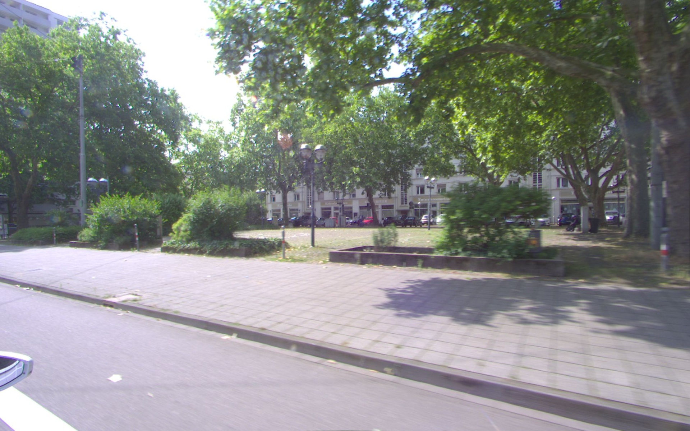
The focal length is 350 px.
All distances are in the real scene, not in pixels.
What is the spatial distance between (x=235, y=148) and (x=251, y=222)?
64.2ft

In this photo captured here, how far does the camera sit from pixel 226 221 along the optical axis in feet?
42.6

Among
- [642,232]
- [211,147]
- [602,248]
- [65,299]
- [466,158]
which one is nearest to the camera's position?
[65,299]

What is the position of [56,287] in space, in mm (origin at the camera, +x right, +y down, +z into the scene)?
(-6484, 1405, 7929)

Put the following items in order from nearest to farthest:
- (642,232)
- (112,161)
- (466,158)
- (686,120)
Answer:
(686,120) < (642,232) < (112,161) < (466,158)

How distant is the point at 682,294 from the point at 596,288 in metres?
1.15

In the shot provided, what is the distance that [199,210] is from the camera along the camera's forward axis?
514 inches

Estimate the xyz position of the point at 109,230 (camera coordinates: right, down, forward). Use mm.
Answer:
(-11196, 370, 16717)

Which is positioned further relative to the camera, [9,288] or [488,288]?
[9,288]

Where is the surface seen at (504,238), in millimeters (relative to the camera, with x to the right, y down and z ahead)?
(3682, 371, 8193)

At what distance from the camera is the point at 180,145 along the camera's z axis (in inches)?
1994

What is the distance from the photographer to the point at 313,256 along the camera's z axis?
37.7 ft

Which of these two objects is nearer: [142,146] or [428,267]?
[428,267]

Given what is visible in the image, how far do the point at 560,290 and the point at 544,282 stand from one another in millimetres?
661

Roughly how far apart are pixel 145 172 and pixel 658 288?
43.1m

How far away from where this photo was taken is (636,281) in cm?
662

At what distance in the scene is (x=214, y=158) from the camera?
58.0 m

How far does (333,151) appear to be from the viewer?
4007 centimetres

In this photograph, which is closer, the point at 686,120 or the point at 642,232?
the point at 686,120

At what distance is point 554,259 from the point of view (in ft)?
24.9

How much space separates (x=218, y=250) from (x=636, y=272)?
1169cm

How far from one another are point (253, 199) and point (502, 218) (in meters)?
30.4

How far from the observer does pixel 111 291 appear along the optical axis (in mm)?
7344
